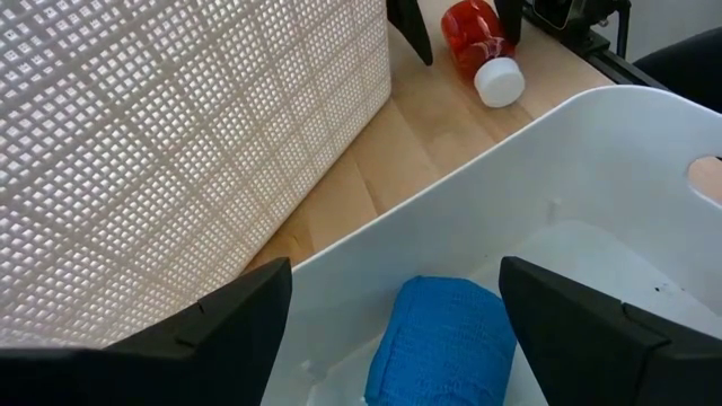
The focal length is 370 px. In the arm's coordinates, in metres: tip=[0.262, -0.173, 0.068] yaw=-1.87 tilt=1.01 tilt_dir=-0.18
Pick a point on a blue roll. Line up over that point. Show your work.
Blue roll: at (439, 345)
Spot straight below the gripper: (410, 318)
Offset right in the picture ≈ 0.010 m
Offset up in the picture ≈ -0.012 m
Picture right, in the arm's axes = (cos(yaw), sin(yaw)) = (cos(-1.87), sin(-1.87)) = (-0.295, -0.956)
Picture up, in the arm's axes = (-sin(yaw), cos(yaw)) = (0.956, -0.295)
Move = offset right · picture right + offset up · picture up = 0.010 · (-0.295, -0.956) + (-0.012) · (0.956, -0.295) = (-0.014, -0.006) m
Goal = tip + move = (0.262, -0.173) + (-0.014, -0.006) = (0.248, -0.179) m
Distance to move = √((-0.014)² + (-0.006)²) = 0.015 m
Lined up before the move (within 0.02 m)? 0.015 < 0.02, so yes
